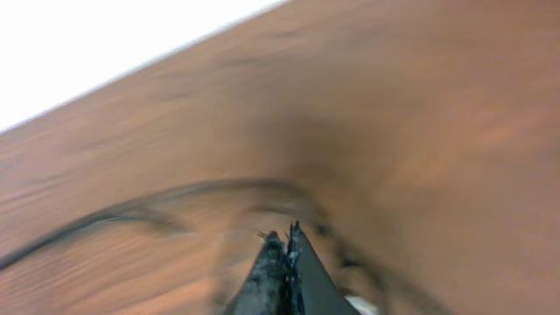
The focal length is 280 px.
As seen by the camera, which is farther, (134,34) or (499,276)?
(134,34)

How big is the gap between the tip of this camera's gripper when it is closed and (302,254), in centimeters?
1.9

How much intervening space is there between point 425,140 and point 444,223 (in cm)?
8.6

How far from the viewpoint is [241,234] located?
0.936 ft

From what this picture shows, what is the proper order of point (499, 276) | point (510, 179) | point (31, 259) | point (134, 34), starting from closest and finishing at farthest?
point (499, 276), point (510, 179), point (31, 259), point (134, 34)

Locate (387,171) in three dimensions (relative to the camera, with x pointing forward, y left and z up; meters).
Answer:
(0.287, -0.111, -0.016)

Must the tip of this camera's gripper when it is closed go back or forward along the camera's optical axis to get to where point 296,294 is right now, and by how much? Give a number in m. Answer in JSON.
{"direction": "back", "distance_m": 0.032}

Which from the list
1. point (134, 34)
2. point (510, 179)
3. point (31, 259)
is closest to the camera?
point (510, 179)

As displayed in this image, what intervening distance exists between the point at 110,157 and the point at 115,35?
0.544 feet

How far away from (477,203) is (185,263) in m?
0.28

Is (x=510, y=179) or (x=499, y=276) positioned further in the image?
(x=510, y=179)

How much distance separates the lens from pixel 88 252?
30.6 centimetres

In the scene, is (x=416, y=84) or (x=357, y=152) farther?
(x=416, y=84)

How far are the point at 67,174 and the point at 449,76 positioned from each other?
48.0 cm

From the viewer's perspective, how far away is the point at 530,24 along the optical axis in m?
0.33

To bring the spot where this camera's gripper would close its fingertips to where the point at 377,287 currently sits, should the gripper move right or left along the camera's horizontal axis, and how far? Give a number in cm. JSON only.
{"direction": "right", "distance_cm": 8.7}

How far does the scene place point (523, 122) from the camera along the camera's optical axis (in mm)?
284

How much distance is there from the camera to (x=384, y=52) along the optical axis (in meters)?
0.35

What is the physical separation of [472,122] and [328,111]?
15.0cm

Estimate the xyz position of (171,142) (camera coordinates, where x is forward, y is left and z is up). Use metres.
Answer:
(0.351, 0.131, 0.017)

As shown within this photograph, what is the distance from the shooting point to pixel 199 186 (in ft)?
1.04

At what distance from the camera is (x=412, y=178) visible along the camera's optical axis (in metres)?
0.28

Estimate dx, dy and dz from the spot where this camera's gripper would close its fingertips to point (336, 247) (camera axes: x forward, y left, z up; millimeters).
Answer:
(169, -55, -50)

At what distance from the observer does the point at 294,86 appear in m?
0.36

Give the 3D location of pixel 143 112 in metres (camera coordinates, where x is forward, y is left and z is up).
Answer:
(0.382, 0.180, 0.059)

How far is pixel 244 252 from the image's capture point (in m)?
0.28

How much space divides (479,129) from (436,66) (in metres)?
0.09
